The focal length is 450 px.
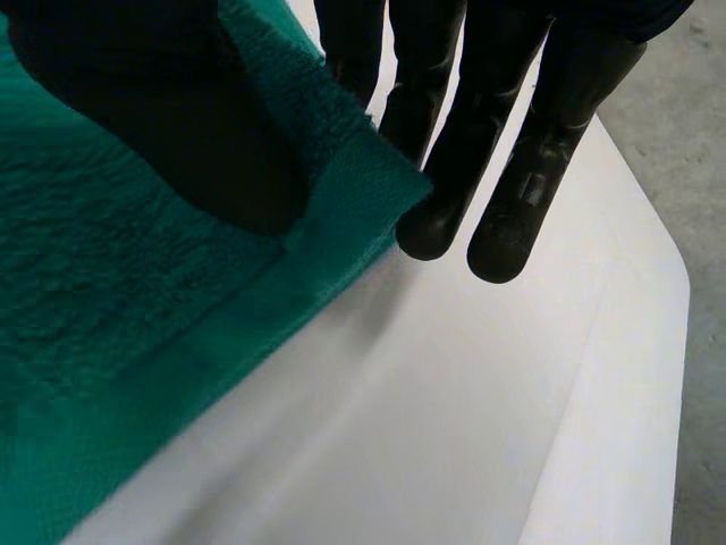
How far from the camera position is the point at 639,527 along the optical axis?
0.897ft

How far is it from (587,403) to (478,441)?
0.112 metres

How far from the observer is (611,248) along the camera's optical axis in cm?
38.2

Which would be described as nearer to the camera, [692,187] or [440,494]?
[440,494]

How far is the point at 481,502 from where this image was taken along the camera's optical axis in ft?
0.632

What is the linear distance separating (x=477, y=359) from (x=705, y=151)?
1.426ft

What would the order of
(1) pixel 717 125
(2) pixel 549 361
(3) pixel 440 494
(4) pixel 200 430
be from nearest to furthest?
(4) pixel 200 430, (3) pixel 440 494, (2) pixel 549 361, (1) pixel 717 125

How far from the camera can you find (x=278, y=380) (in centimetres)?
14.9

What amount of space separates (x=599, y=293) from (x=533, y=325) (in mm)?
109

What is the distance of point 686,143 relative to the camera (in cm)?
47.6

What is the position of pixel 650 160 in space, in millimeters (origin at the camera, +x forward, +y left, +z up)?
(502, -331, 123)

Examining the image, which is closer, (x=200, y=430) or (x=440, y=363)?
(x=200, y=430)

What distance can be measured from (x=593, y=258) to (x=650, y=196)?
244mm

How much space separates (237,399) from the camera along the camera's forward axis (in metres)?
0.139

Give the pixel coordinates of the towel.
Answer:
(114, 283)

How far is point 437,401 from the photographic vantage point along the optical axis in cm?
19.3

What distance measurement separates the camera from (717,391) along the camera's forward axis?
585 millimetres

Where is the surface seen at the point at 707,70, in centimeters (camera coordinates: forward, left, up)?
(44.0, -34.6, 19.6)
